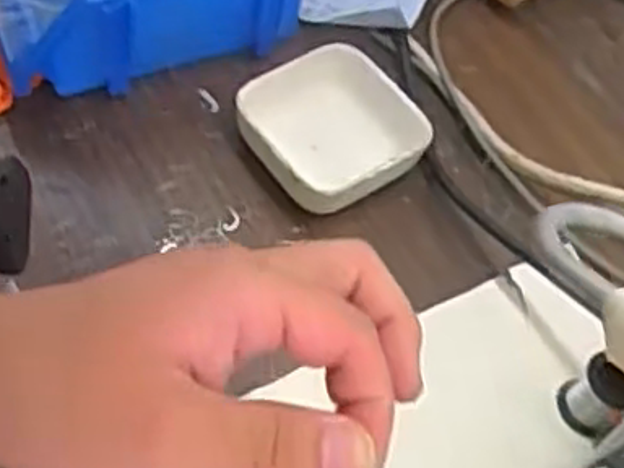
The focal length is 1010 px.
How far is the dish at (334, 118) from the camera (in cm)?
53.5
